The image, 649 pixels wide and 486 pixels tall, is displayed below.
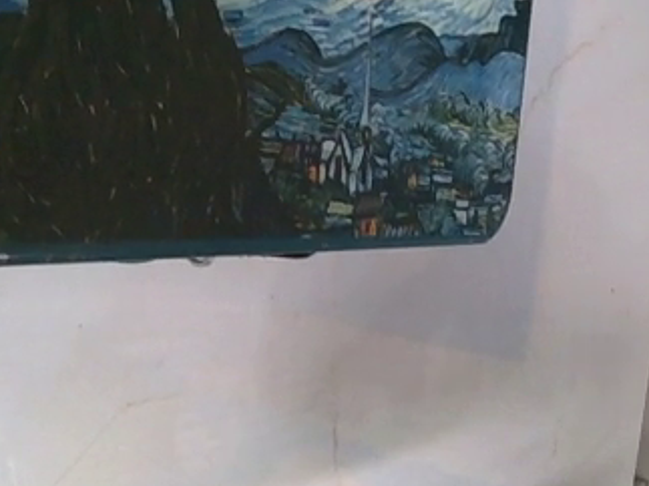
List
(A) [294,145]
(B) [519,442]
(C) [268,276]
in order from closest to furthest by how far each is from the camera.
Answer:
(A) [294,145] → (C) [268,276] → (B) [519,442]

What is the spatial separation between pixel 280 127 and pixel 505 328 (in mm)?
294

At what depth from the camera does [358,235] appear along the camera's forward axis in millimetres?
160

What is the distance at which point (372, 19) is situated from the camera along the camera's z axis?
0.155 meters

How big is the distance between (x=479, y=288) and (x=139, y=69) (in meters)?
0.288

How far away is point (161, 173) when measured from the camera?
0.384 feet

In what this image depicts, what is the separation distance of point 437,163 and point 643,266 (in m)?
0.460

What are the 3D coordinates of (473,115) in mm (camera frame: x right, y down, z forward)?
(36, -31, 193)

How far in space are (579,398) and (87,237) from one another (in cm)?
46.2

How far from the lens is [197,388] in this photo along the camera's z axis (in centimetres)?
23.4

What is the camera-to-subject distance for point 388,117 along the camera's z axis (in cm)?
16.3

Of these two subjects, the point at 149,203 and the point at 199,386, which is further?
the point at 199,386

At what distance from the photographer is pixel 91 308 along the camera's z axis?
0.654 ft

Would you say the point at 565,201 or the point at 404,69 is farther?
the point at 565,201

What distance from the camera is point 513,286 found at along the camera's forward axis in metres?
0.409

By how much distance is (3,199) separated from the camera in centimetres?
9.7

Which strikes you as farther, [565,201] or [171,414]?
[565,201]

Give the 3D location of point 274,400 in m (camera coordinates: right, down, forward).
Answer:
(-0.017, 0.053, 0.264)

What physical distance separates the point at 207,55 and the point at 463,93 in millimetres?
83

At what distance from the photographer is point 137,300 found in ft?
0.693

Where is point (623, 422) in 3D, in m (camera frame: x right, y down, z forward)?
(0.223, 0.135, 0.598)

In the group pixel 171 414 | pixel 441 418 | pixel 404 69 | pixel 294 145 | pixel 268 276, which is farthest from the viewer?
pixel 441 418

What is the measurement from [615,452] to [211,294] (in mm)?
460
